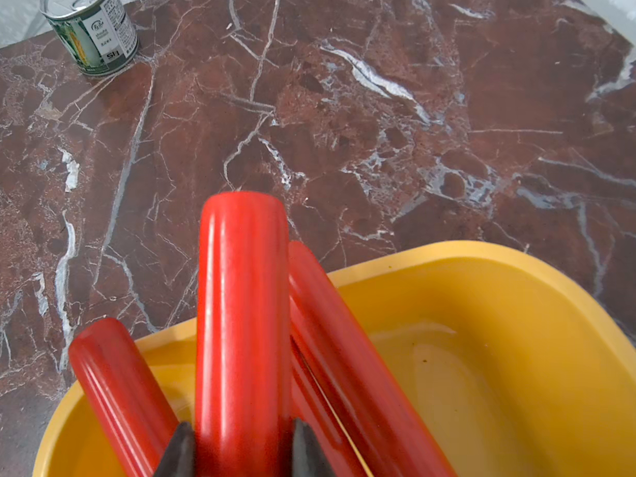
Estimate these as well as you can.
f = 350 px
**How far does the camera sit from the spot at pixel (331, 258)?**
~25.1 cm.

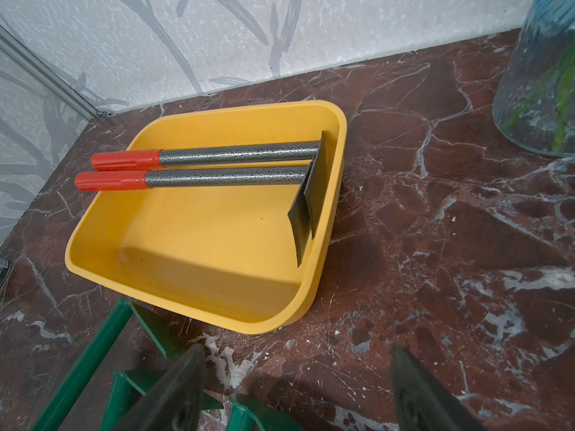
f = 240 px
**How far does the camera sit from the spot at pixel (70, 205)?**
~52.9 cm.

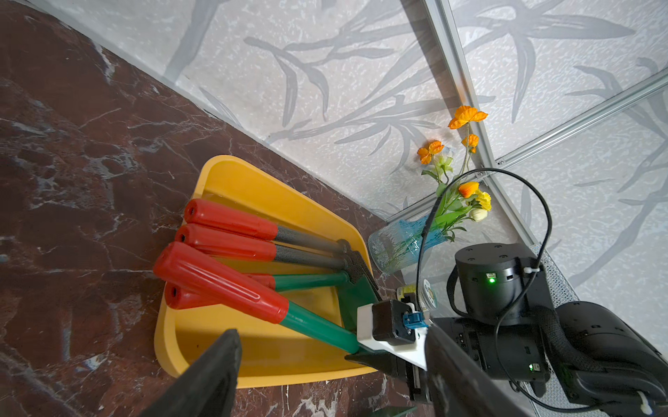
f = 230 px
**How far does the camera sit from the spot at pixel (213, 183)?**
~32.7 cm.

